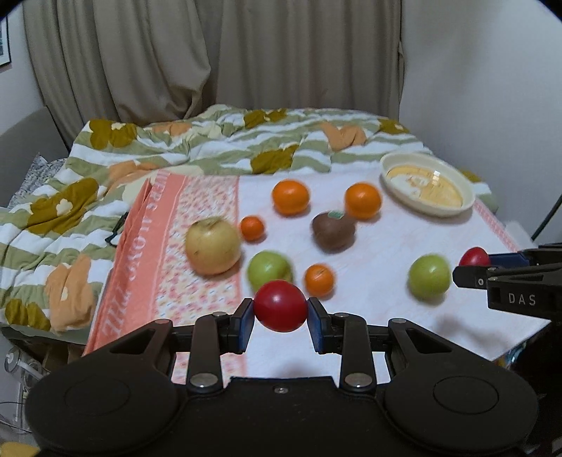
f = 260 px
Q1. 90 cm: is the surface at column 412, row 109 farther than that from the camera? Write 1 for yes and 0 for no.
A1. 1

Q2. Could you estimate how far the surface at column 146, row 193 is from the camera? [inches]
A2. About 17.0 in

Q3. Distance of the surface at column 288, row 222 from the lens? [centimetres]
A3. About 39.3 cm

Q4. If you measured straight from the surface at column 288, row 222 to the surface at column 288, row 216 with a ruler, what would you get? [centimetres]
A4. About 1.4 cm

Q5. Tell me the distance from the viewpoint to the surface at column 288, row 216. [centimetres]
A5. About 40.2 cm

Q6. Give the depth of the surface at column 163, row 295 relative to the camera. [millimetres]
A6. About 305 mm

